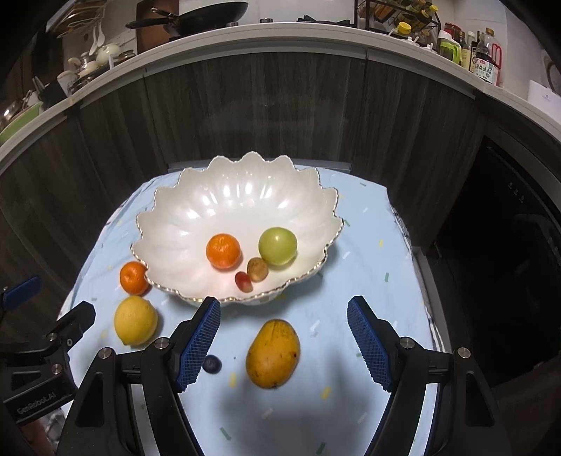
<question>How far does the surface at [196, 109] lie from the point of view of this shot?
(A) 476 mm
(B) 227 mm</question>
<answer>(A) 476 mm</answer>
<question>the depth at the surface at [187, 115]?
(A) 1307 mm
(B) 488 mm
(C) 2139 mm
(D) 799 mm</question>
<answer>(B) 488 mm</answer>
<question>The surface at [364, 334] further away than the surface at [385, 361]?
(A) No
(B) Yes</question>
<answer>(B) Yes</answer>
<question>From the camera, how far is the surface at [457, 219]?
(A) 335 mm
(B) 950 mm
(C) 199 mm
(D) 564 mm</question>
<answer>(D) 564 mm</answer>
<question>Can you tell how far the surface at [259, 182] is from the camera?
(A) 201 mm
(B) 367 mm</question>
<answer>(B) 367 mm</answer>
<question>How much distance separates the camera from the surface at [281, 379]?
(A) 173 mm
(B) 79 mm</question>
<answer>(A) 173 mm</answer>
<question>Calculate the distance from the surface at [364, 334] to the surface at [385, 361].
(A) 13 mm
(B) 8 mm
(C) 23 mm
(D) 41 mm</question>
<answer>(C) 23 mm</answer>
